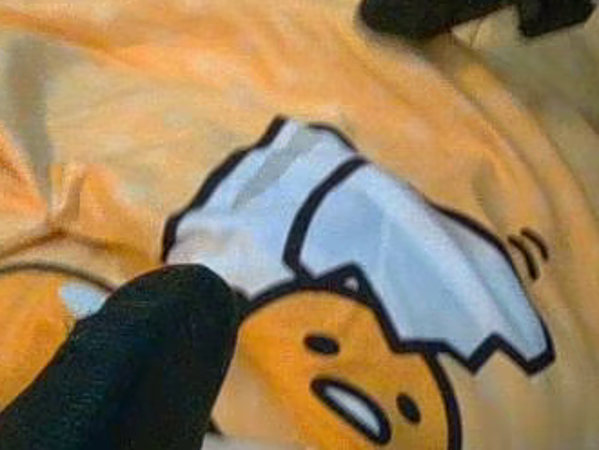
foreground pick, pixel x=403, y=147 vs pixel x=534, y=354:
pixel x=534, y=354
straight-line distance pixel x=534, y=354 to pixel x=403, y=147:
116 mm
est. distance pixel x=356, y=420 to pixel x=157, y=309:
186 mm
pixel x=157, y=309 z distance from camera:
84 mm
